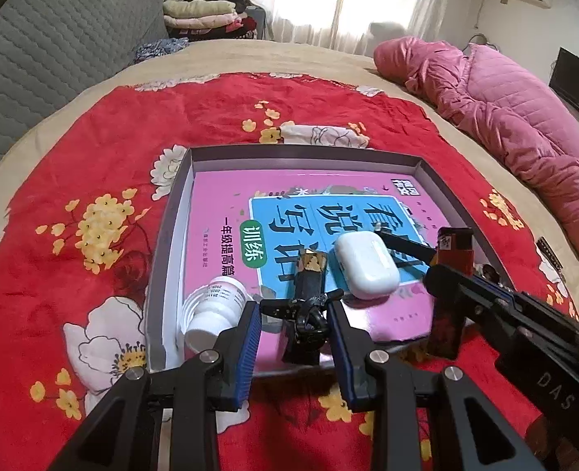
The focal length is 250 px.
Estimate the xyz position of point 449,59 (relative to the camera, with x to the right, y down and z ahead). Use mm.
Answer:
(597, -676, 635)

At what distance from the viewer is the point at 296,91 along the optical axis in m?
0.46

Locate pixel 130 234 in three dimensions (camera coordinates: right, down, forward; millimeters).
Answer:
(-145, -2, 197)

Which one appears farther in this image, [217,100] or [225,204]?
[217,100]

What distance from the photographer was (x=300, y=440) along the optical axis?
0.391 ft

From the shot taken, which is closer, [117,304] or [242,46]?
[117,304]

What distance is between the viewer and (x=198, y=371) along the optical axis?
69 millimetres

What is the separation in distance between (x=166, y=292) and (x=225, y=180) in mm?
143

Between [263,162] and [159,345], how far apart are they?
21.7cm

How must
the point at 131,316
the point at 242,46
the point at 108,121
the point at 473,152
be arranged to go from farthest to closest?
the point at 242,46 → the point at 473,152 → the point at 108,121 → the point at 131,316

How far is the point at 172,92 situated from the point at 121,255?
1.380 feet

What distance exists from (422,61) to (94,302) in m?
1.09

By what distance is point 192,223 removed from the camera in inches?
8.44

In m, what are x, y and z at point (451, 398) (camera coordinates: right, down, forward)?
(0.047, 0.047, 0.051)

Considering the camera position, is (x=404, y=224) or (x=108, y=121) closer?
(x=404, y=224)

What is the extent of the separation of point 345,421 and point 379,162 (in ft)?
0.95

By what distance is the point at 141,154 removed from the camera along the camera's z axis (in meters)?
0.28

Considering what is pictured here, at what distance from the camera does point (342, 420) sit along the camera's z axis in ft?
0.43

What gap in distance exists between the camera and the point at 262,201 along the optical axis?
245mm

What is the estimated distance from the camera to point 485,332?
0.08 m

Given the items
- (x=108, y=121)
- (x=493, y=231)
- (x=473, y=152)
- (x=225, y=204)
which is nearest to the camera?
(x=225, y=204)

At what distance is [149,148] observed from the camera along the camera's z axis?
0.29 m

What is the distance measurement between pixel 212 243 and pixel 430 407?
0.620 feet
